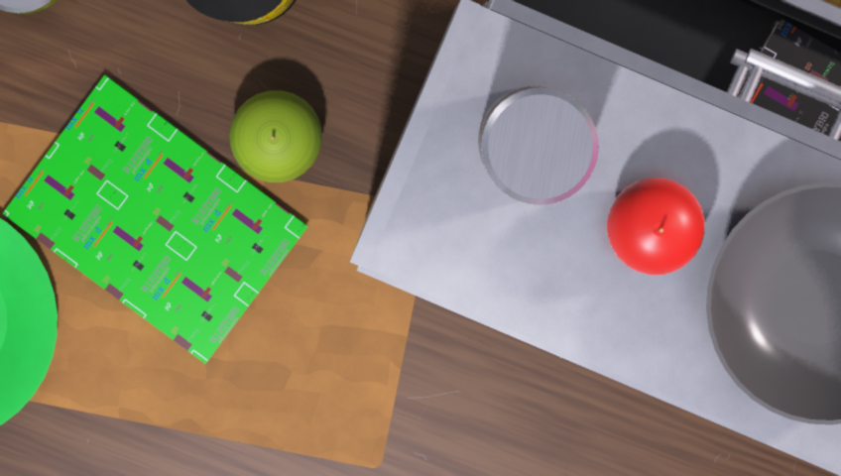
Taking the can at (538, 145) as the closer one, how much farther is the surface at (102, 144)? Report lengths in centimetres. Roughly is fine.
52 cm
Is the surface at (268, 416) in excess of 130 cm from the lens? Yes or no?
yes
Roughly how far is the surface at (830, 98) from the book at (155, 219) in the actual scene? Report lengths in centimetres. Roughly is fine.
63 cm
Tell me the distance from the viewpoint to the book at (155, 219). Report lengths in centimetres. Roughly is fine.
210 cm
